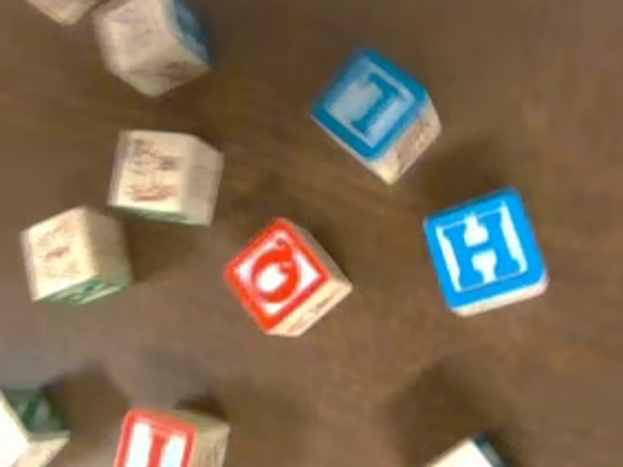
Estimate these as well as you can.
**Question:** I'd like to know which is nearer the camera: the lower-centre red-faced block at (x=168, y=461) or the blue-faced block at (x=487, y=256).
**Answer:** The blue-faced block.

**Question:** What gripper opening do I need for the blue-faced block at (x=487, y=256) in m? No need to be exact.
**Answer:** 0.03 m.

